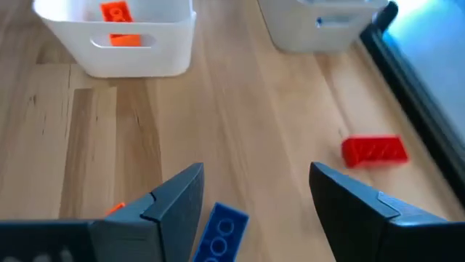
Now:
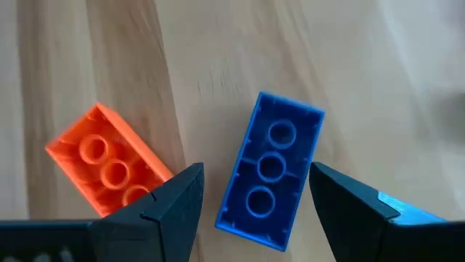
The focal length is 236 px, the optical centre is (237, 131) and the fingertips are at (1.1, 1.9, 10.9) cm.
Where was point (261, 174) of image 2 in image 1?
[213, 250]
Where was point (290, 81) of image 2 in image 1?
[234, 193]
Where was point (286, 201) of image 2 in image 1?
out of view
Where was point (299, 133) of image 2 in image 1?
[235, 226]
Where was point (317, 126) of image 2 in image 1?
[245, 223]
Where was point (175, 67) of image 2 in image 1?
[167, 168]
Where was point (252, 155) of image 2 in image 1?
[208, 238]
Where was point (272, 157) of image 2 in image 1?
[219, 240]
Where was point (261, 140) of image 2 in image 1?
[214, 230]
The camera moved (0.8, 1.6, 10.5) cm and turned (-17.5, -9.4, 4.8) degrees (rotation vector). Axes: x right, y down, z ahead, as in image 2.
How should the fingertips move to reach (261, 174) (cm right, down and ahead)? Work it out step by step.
In image 1: (213, 250)
Lens distortion: small
Without the rotation = (213, 250) rotated by (17.5, 9.4, -4.8) degrees = (259, 169)
Parallax in y = 169 - 174 = -5 px, too small to triangulate
Depth by eye ≈ 10.8 cm
Right of the camera = (x - centre x) · depth / focal length = (261 - 237) · 10.8 / 236 = 1.1 cm
Down from the camera = (y - centre y) · depth / focal length = (174 - 131) · 10.8 / 236 = 2.0 cm
Offset = (right, down, depth) - fingertips = (1.1, 2.0, 10.8) - (1.1, 1.9, 10.9) = (0.0, 0.1, -0.1) cm
Would the fingertips close on that exact spot? yes
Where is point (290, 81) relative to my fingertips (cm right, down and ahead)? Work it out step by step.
In image 1: (234, 193)
Lens distortion: small
Without the rotation = (234, 193) rotated by (17.5, 9.4, -4.8) degrees = (275, 118)
Parallax in y = 118 - 81 = 37 px
Pixels from centre = 118 - 131 = -13 px
Depth = (focal length · move down - pixels from centre · move ahead) / parallax = (236 · 1.6 - (-13) · 10.5) / 37 = (377.6 - (-136.5)) / 37 = 514.1 / 37 = 13.9 cm
Right of the camera = (x - centre x) · depth / focal length = (290 - 237) · 13.9 / 236 = 3.1 cm
Down from the camera = (y - centre y) · depth / focal length = (81 - 131) · 13.9 / 236 = -2.9 cm
Offset = (right, down, depth) - fingertips = (3.1, -2.9, 13.9) - (1.1, 1.9, 10.9) = (2.0, -4.8, 3.0) cm
Would the fingertips close on that exact spot? no
